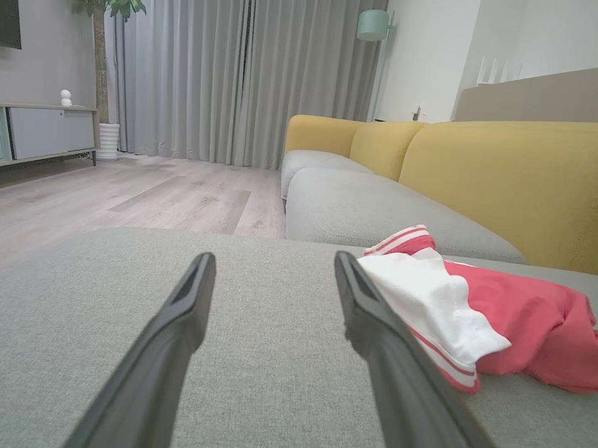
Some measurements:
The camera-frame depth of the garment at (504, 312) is 27.5 cm.
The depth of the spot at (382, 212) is 84.2 cm.
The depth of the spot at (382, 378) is 7.0 cm.
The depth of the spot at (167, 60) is 337.7 cm.
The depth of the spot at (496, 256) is 74.8 cm.
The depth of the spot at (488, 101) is 159.7 cm.
